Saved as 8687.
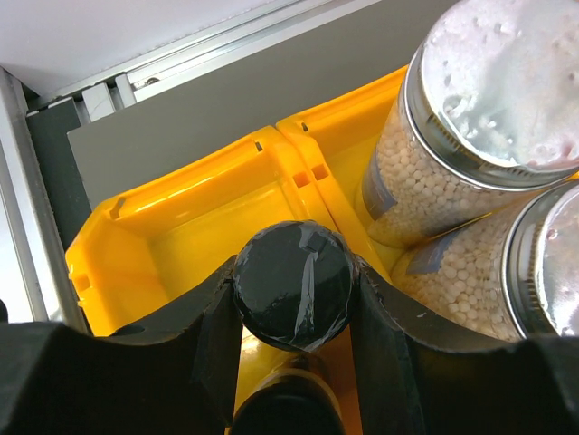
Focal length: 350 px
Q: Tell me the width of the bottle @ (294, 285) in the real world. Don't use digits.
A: four centimetres
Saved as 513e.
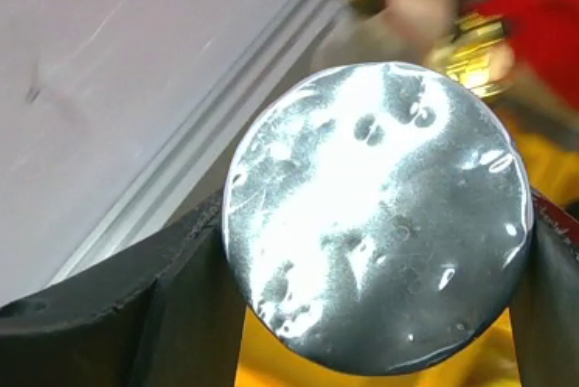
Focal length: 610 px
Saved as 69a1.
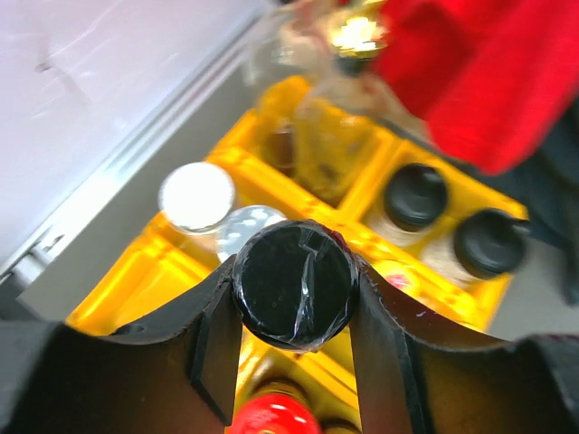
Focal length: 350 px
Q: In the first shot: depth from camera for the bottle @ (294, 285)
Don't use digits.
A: eleven centimetres
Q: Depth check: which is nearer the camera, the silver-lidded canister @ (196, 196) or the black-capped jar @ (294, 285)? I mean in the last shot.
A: the black-capped jar
